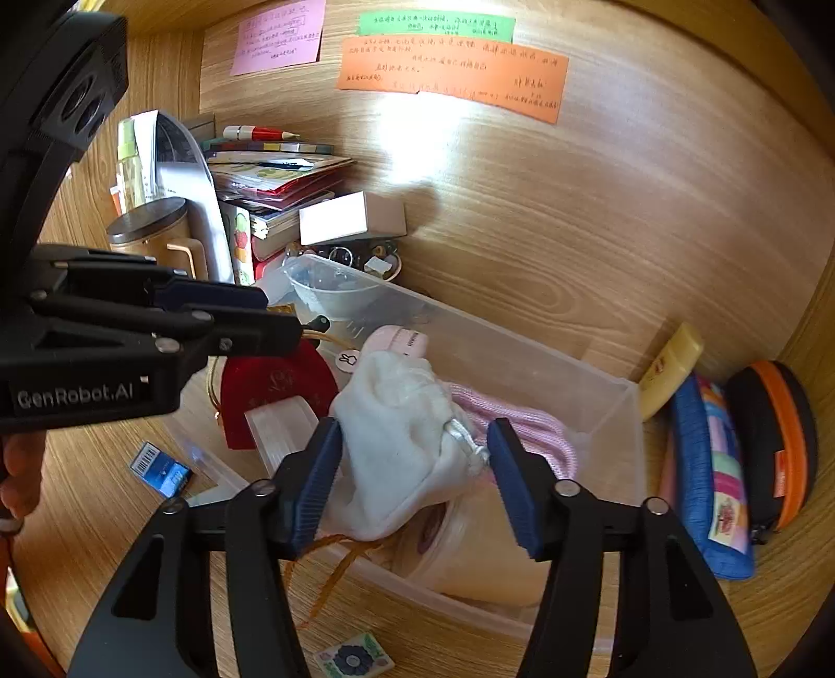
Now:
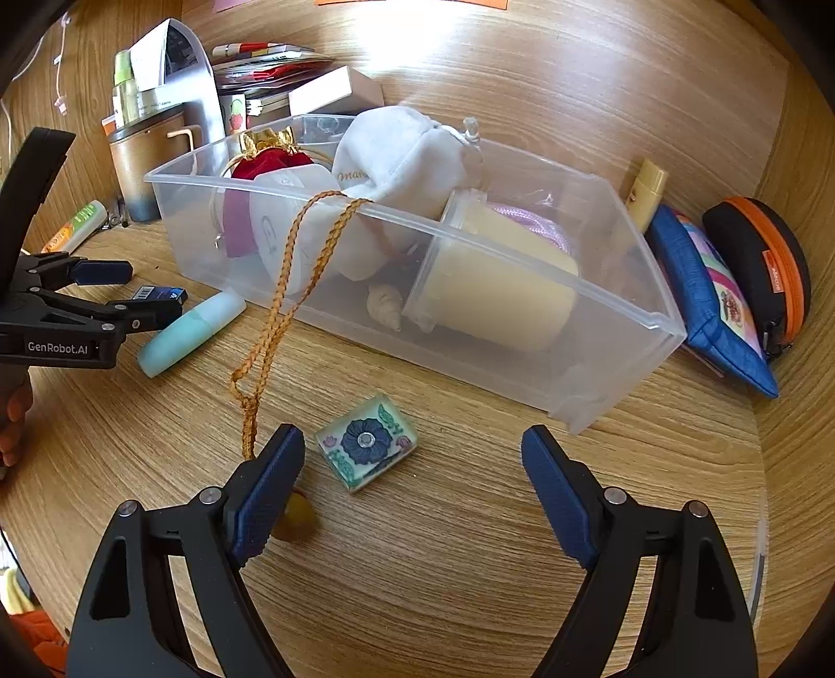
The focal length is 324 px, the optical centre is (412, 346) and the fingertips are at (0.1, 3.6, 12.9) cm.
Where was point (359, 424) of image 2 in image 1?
[348, 648]
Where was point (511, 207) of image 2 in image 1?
[527, 408]
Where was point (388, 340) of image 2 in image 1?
[381, 575]
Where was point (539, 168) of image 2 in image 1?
[565, 372]
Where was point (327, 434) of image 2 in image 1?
[322, 651]
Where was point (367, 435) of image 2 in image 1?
[353, 658]
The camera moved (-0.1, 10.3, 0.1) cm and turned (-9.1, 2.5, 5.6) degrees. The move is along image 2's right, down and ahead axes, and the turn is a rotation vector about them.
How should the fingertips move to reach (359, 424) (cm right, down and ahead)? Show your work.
In image 1: (348, 648)
Lens distortion: too large to triangulate
Depth ~ 12.2 cm
Right of the camera = (x - centre x) * depth / focal length = (359 - 412) * 12.2 / 324 = -2.0 cm
Down from the camera = (y - centre y) * depth / focal length = (424 - 346) * 12.2 / 324 = 2.9 cm
Offset = (right, down, depth) - fingertips = (-2.0, 2.9, 12.2) - (0.1, 3.6, 12.9) = (-2.1, -0.7, -0.7) cm
Between the fingers? maybe
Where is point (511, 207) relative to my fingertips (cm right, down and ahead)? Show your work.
In image 1: (527, 408)
Lens distortion: too large to triangulate
Depth ~ 21.8 cm
Right of the camera ~ 7.4 cm
Down from the camera ~ -10.4 cm
Offset = (right, down, depth) - fingertips = (7.4, -10.4, 21.8) - (0.1, 3.6, 12.9) = (7.3, -14.0, 8.9) cm
Between the fingers? no
